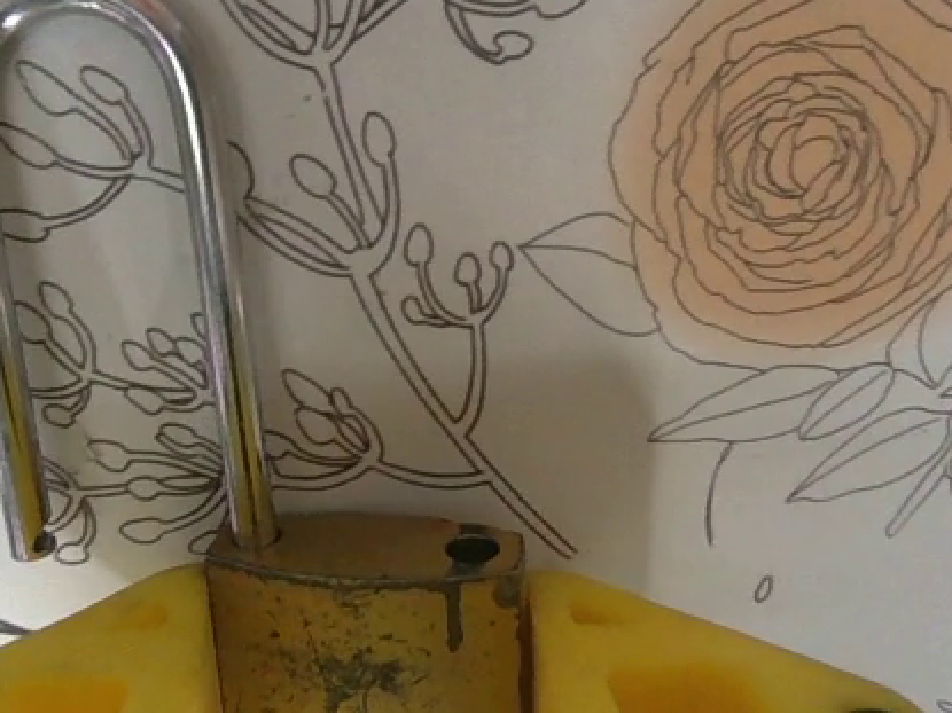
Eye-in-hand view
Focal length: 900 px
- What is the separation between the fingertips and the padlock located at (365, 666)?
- Roughly 16 millimeters.
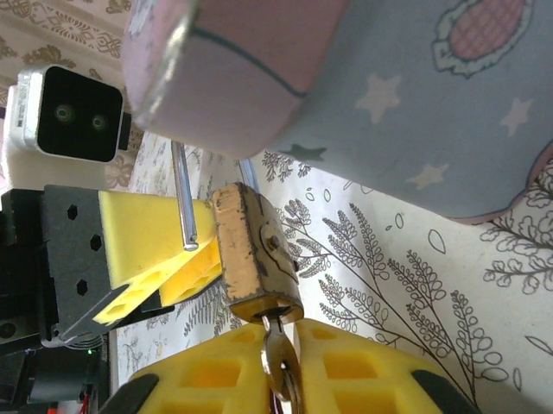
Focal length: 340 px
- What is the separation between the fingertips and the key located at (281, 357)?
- Roughly 24 millimeters.
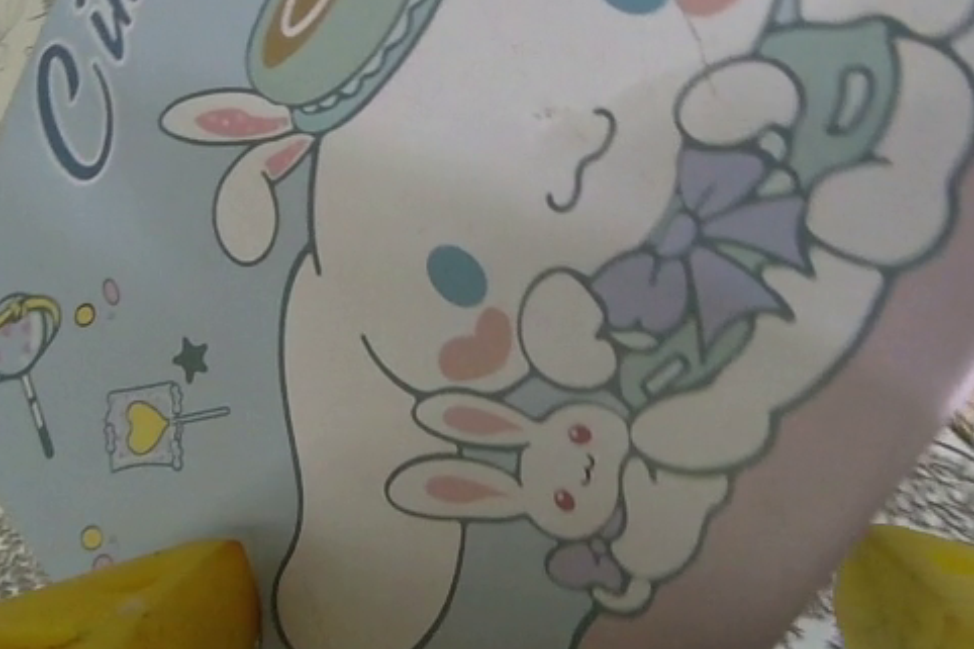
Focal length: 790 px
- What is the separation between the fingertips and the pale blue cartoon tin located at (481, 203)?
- Roughly 45 millimeters.
